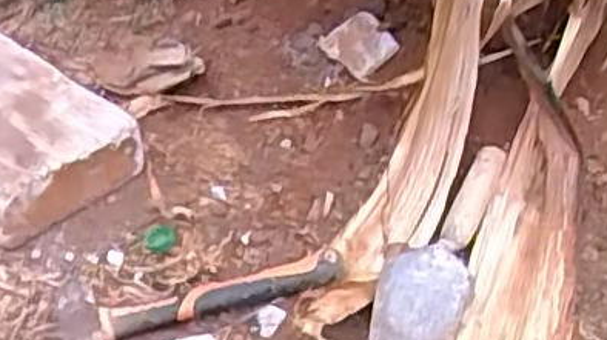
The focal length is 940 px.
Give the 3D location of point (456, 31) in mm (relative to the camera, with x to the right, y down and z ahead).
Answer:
(159, -144, 975)

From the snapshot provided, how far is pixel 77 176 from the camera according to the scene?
1066 millimetres

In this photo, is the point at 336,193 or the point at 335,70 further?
the point at 335,70

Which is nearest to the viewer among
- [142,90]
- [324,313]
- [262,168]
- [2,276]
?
[324,313]

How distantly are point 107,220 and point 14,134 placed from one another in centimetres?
14.7

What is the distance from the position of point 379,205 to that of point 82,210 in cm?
34.2

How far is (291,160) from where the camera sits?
1111 mm

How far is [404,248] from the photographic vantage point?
3.170 ft

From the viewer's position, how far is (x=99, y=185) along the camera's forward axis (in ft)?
3.54

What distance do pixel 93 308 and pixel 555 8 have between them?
598 mm

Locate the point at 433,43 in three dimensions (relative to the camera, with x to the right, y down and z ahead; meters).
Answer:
(0.139, -0.135, 1.003)

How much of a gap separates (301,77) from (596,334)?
19.42 inches

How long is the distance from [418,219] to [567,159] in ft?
0.55

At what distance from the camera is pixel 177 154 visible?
1.15 metres

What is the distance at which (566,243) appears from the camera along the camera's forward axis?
94.2cm

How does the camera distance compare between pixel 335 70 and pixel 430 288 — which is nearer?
pixel 430 288

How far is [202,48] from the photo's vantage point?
4.270 ft

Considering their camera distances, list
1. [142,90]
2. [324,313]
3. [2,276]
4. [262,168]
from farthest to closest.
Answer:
[142,90] → [262,168] → [2,276] → [324,313]

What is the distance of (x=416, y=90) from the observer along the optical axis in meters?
1.07

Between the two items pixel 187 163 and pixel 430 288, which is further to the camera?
pixel 187 163

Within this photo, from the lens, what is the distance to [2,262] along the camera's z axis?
100.9 centimetres

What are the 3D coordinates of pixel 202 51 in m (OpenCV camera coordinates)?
(-0.141, -0.166, 1.302)

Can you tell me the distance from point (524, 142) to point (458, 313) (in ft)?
0.73
